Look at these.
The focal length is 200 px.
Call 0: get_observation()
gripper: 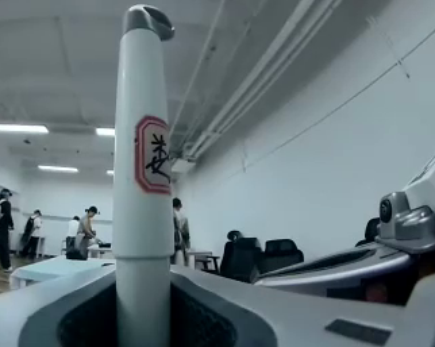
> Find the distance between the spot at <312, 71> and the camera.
Approximately 217cm.
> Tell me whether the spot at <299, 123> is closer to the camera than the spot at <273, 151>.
Yes
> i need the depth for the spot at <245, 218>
Maybe 337cm.
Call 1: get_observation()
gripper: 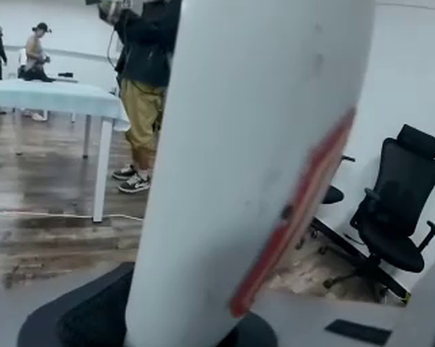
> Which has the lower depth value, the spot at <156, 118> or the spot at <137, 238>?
That would be the spot at <137, 238>.
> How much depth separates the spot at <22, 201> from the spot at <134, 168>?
My estimate is 77cm.
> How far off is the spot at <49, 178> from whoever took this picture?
Roughly 125cm.
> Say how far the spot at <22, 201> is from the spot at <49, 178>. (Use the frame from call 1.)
Looks like 38cm.
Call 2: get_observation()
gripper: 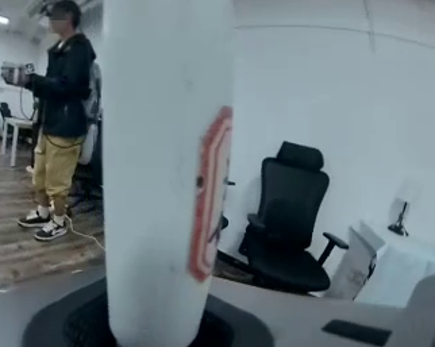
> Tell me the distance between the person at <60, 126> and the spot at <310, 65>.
I'd say 192cm.
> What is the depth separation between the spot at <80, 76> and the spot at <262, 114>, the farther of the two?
Roughly 77cm farther from the camera.
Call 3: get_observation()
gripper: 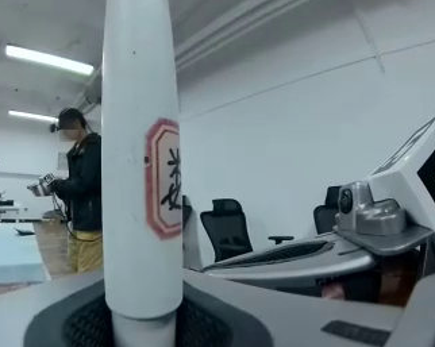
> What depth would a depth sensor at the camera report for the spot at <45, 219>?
Looks like 429cm.
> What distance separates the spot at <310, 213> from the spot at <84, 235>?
About 189cm.
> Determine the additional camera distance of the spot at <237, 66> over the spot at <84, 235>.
It's 118cm deeper.
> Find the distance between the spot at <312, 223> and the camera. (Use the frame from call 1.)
Around 204cm.
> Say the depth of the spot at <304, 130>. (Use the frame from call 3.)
195cm.
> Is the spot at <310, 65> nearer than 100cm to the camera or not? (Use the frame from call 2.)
No
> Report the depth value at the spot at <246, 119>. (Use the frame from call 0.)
346cm, roughly.
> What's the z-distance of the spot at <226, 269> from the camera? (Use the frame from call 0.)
Its depth is about 306cm.
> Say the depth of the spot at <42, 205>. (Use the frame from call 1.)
The depth is 97cm.
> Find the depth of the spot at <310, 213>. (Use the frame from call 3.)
Its depth is about 190cm.
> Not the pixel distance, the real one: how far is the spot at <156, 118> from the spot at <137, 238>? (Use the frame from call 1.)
Around 86cm.
